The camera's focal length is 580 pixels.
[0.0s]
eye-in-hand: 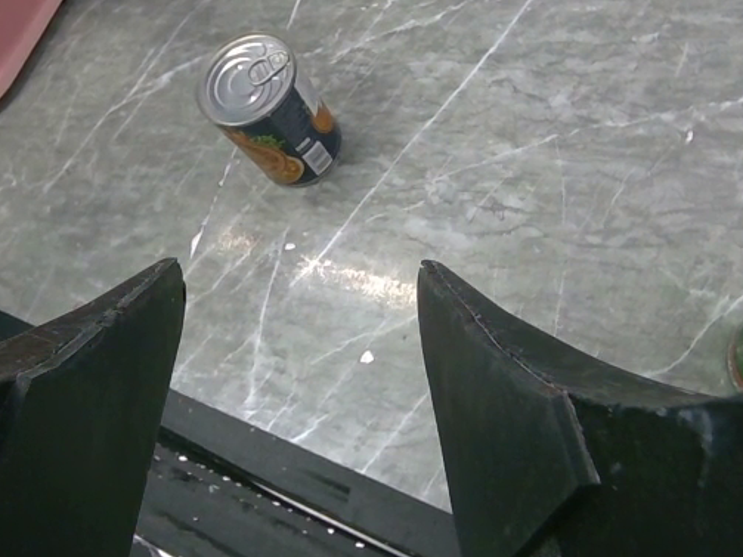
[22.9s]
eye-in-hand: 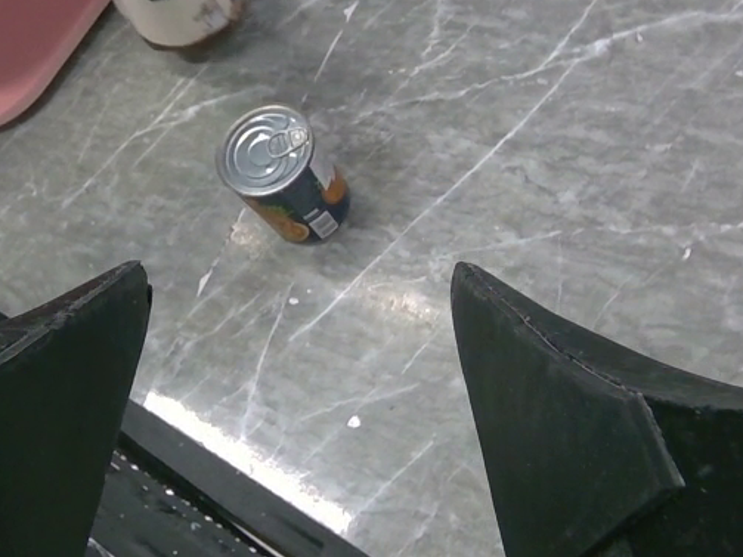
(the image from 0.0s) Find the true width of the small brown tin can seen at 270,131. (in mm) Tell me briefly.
Maybe 67 mm.
